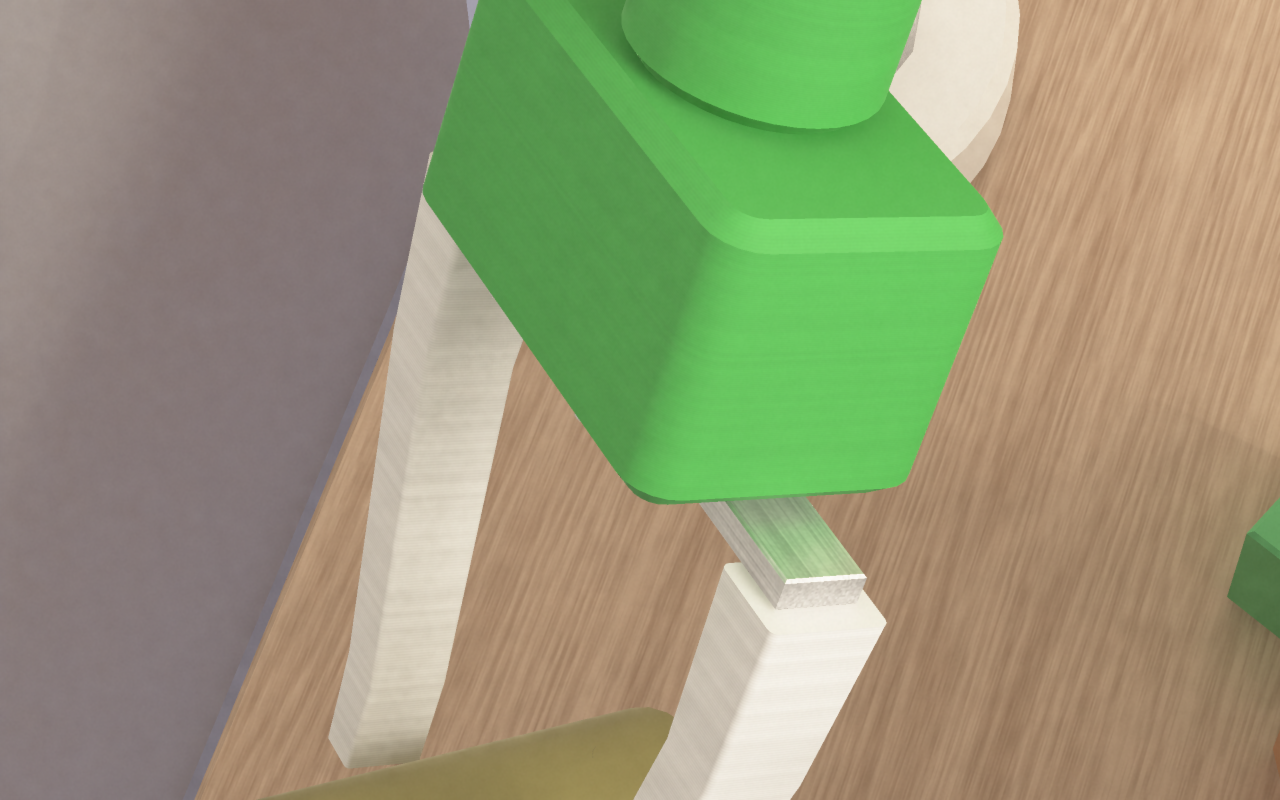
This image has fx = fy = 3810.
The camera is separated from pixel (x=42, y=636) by 136.3cm.
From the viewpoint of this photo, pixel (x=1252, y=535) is 97.0cm away.
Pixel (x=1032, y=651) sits 100.5cm from the camera.
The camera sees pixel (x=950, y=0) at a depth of 105.0cm.
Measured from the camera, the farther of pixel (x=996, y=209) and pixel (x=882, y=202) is pixel (x=996, y=209).
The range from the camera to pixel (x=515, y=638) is 101.0cm.
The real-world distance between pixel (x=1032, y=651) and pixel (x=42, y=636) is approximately 47.9cm.
